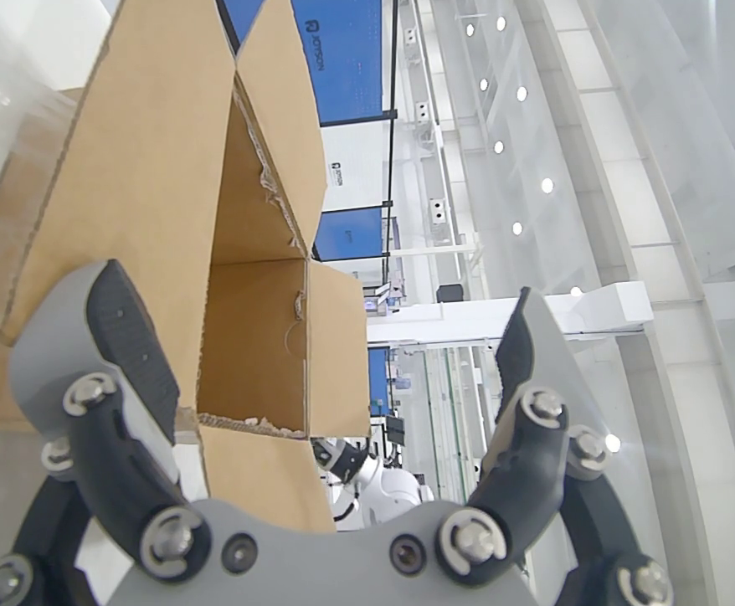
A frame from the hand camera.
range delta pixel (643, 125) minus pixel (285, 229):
18.7 ft
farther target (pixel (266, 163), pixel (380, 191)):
Pixel (380, 191)
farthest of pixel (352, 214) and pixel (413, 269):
Pixel (413, 269)
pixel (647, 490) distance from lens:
19.2 ft
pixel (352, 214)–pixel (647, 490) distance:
18.2 ft
